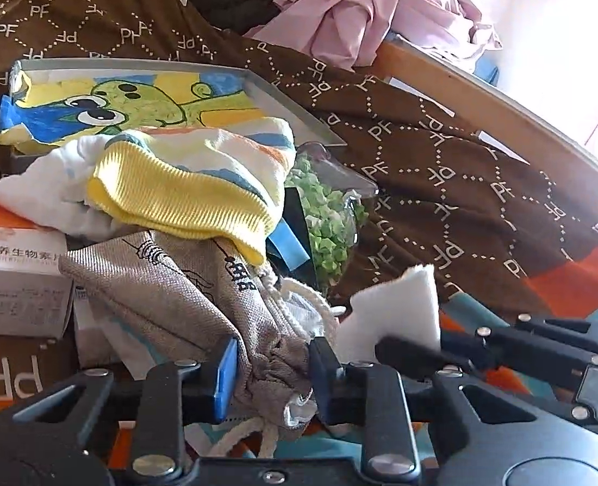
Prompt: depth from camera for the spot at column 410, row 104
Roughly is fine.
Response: 497 millimeters

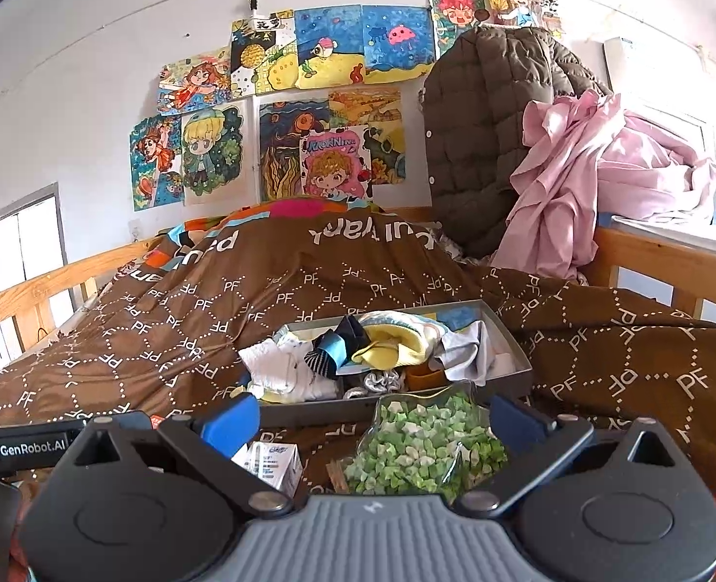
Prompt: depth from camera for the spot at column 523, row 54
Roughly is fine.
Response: 689 millimeters

